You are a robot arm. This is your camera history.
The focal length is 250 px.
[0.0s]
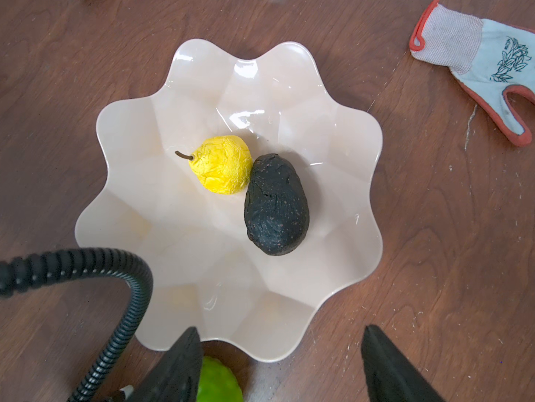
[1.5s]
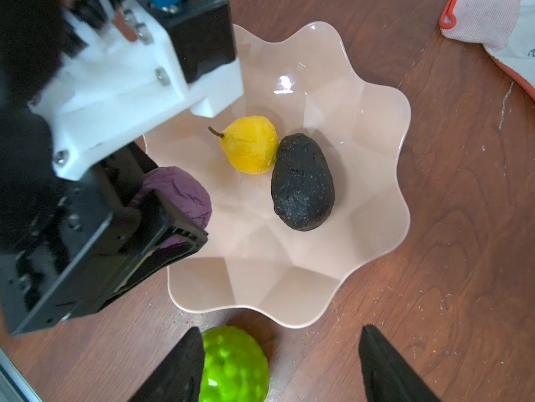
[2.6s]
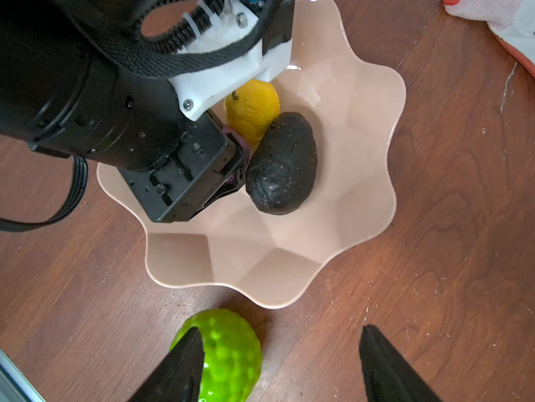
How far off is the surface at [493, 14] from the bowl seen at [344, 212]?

9.7 inches.

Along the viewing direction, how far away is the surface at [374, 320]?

9.0 inches.

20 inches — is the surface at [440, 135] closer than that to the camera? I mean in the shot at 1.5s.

Yes.

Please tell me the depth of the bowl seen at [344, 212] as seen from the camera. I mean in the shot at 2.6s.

8.4 inches.

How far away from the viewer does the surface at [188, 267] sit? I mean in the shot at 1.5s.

8.8 inches.

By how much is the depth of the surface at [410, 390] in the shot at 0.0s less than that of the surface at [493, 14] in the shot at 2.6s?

6.7 inches.

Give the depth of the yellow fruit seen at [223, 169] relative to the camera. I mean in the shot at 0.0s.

8.8 inches.

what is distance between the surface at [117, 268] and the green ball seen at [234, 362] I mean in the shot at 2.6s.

6.7 inches.

